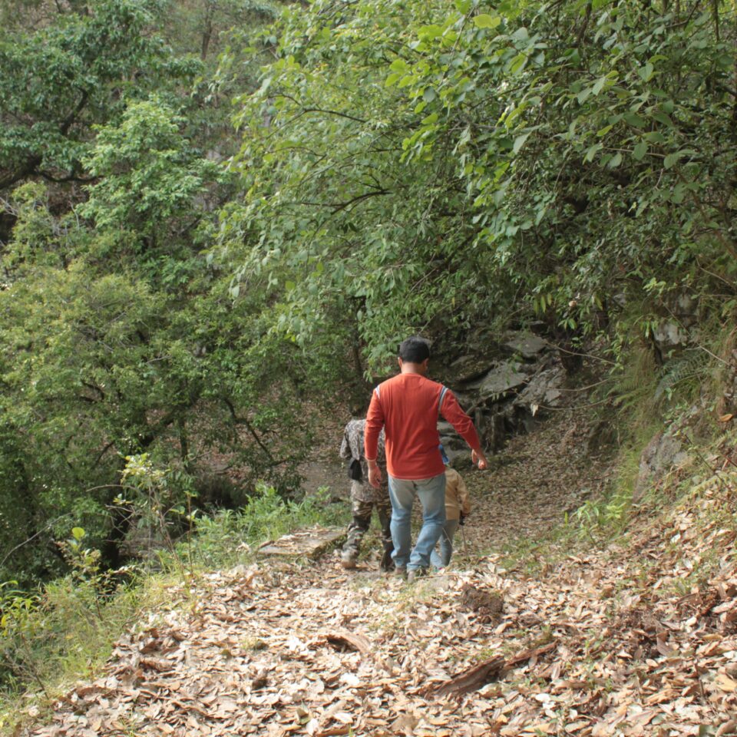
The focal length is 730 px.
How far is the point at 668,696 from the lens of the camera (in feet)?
10.1

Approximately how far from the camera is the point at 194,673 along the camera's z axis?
13.7 ft

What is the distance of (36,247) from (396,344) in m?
8.24

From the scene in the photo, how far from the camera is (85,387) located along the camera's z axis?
462 inches

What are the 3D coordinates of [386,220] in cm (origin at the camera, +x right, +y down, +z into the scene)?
(19, -155, 762)

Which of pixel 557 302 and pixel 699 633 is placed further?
pixel 557 302

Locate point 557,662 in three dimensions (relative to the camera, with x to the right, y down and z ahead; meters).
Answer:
(0.94, 1.46, 3.61)

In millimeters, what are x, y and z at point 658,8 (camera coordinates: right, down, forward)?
(2529, -3145, 6340)

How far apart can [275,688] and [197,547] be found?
3.45m

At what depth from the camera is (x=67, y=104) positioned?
17.1 metres

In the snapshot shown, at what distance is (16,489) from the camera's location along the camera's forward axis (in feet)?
38.4

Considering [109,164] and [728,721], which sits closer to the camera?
[728,721]

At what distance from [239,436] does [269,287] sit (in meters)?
7.66

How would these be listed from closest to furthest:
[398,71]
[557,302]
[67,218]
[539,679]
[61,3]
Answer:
[539,679] → [398,71] → [557,302] → [67,218] → [61,3]

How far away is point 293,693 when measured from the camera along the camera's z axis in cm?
386

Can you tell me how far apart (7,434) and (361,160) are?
7.06m

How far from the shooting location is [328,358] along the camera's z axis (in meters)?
13.3

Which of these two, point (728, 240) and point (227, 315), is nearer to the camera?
point (728, 240)

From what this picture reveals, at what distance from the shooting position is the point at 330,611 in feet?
17.0

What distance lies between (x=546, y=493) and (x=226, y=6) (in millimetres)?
18014

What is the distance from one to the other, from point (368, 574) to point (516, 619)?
261cm

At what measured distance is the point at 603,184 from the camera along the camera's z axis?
23.1ft

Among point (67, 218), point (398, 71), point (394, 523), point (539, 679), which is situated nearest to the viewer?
point (539, 679)
